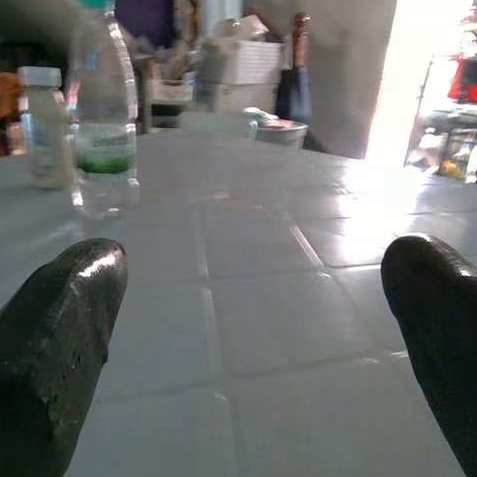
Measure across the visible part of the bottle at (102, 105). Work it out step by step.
True size: about 6.6 cm
Edges: (68, 108), (136, 104)
Apparent size = sqrt((136 - 68)^2 + (108 - 104)^2) = 68 px
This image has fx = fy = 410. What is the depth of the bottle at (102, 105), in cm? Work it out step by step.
Depth = focal length * true size / apparent size = 410 * 6.6 / 68 = 39.8 cm
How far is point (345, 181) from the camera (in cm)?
63.3
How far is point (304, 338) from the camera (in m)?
0.268
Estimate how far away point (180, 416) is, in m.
0.205
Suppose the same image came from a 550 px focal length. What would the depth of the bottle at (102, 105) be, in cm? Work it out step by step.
Depth = focal length * true size / apparent size = 550 * 6.6 / 68 = 53.4 cm
